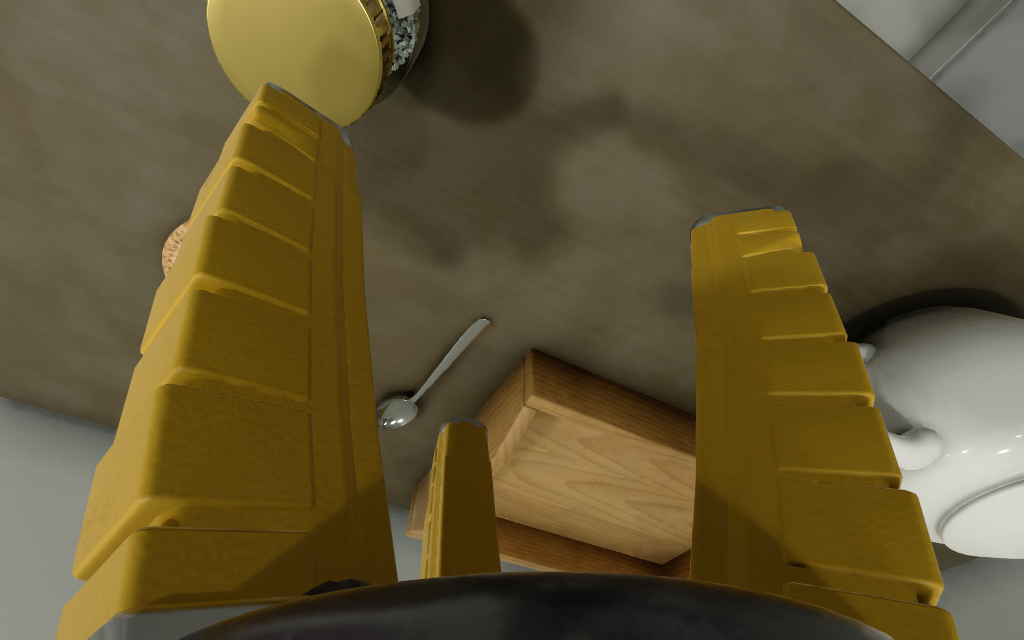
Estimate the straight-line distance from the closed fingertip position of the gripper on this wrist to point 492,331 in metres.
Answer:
0.210

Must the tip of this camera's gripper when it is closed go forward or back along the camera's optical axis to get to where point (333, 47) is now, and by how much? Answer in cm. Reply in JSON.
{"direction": "forward", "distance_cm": 2.5}

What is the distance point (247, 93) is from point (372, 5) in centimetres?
5.1

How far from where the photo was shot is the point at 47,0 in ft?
0.724

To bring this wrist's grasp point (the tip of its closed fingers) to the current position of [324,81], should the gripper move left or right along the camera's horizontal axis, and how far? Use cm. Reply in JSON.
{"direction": "left", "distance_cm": 5.9}

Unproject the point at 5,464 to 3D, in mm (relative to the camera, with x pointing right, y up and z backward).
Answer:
(-382, -109, -385)

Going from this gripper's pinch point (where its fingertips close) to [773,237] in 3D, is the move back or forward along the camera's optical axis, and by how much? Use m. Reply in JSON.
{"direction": "back", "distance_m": 0.028}

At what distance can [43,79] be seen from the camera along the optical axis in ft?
0.796

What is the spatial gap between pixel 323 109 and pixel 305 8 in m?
0.030

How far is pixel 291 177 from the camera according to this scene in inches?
3.23

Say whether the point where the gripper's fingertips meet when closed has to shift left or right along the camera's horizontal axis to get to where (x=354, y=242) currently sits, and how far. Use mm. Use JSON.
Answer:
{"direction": "left", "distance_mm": 24}

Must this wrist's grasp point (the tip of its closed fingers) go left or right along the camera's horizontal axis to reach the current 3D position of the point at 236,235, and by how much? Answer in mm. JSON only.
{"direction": "left", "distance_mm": 33}

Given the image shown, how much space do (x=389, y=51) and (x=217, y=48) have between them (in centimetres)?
5.3

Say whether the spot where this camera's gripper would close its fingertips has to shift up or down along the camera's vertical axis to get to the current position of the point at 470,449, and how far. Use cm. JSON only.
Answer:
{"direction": "down", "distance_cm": 4.5}

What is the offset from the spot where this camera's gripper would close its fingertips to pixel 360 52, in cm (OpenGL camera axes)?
(-4.6, 7.8, -2.6)

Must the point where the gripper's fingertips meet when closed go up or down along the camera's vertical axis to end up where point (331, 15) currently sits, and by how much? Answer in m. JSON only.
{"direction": "up", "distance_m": 0.086}

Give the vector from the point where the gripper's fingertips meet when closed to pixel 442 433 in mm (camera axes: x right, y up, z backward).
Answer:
(-20, -43, -25)

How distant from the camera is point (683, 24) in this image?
0.222 meters

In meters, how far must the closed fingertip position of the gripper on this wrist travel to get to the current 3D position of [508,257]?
0.172

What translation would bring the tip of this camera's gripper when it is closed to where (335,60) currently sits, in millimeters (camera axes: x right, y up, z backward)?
(-54, 76, -28)
